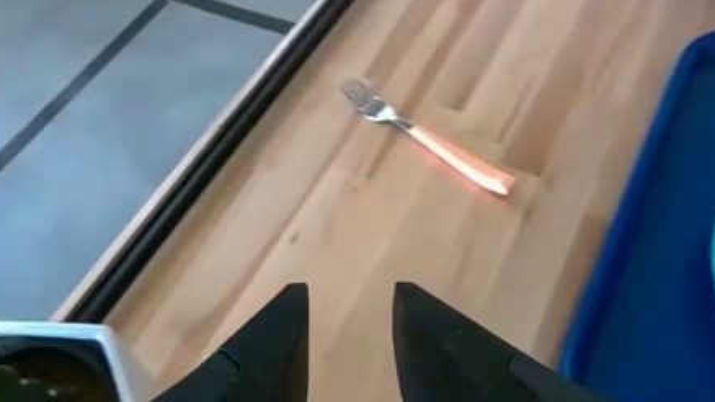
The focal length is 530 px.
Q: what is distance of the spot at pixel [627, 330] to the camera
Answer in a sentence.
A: The estimated depth of the spot at pixel [627, 330] from the camera is 413 mm.
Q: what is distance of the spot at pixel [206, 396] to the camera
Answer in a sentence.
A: The estimated depth of the spot at pixel [206, 396] from the camera is 59 mm.
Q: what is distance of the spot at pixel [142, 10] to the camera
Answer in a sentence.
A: The estimated depth of the spot at pixel [142, 10] from the camera is 2095 mm.
